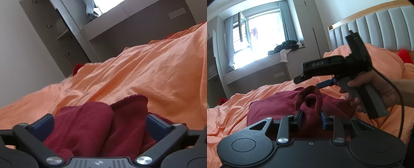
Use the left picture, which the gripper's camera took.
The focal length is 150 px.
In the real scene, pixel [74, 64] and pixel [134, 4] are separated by 138 cm, point to point.
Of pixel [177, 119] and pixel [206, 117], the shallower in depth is pixel [206, 117].
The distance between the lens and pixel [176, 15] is 181 cm.
